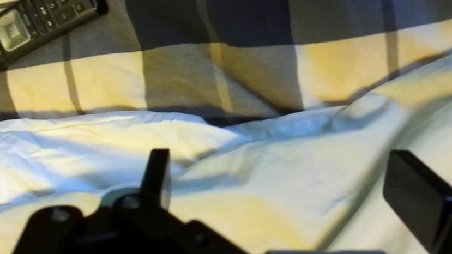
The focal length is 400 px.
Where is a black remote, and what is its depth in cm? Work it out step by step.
Position in the image: (26, 26)
Opposite edges: (12, 5), (36, 48)
Apparent size = sqrt((36 - 12)**2 + (48 - 5)**2) = 49 px
True size ~ 4.7 cm
Distance = focal length * true size / apparent size = 400 * 4.7 / 49 = 38.4 cm
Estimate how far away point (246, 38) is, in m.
0.348
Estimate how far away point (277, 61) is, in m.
0.346
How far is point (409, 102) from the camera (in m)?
0.320
